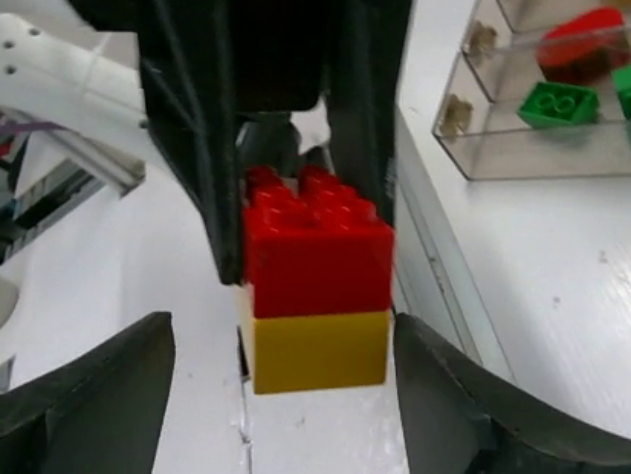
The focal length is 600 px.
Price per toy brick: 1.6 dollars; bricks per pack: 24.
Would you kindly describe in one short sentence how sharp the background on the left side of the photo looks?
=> The background on the left side looks blurry and out of focus.
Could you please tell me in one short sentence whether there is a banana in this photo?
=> No, there is no banana in this photo.
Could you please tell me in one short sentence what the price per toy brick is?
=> The price per toy brick is 1.6 dollars.
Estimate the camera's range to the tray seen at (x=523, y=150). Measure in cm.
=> 42.6 centimeters
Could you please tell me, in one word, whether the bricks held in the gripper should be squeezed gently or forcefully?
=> Gently
